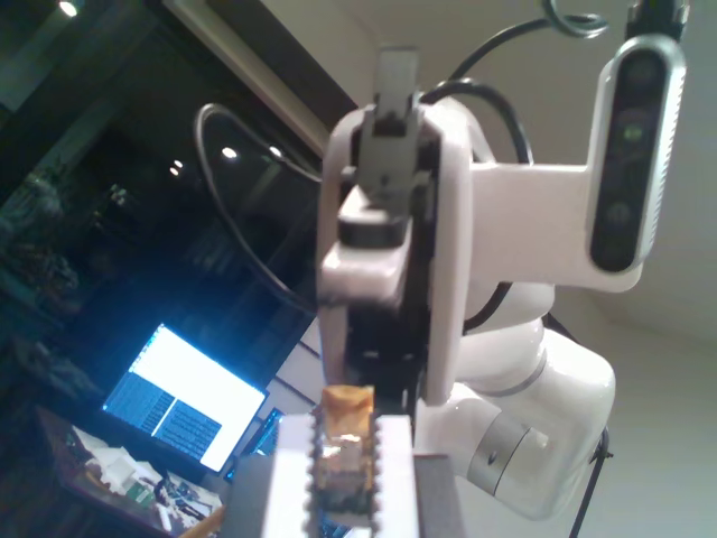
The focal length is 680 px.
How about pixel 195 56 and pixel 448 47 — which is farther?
pixel 195 56

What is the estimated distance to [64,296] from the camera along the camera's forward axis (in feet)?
9.472

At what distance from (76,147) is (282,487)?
120.11 inches

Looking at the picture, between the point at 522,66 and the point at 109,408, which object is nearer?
the point at 109,408

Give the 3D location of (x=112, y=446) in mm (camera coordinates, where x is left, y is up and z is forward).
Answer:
(781, -544, 2175)

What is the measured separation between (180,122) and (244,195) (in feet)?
1.439

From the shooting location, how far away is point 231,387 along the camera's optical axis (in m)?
2.406

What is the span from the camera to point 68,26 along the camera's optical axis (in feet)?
9.401

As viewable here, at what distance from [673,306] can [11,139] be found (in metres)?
3.090

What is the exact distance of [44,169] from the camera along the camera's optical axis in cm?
283.4

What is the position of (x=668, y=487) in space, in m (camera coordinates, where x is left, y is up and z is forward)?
(-1.390, -0.958, 3.108)

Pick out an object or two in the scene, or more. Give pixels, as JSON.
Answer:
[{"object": "clear plug", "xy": [342, 447]}]

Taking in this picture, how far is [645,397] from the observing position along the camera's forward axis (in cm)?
350.2

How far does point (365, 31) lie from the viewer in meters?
2.961

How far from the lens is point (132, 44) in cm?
298.6

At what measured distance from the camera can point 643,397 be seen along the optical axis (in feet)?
11.519

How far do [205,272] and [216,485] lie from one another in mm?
1094

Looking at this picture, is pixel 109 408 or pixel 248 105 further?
pixel 248 105
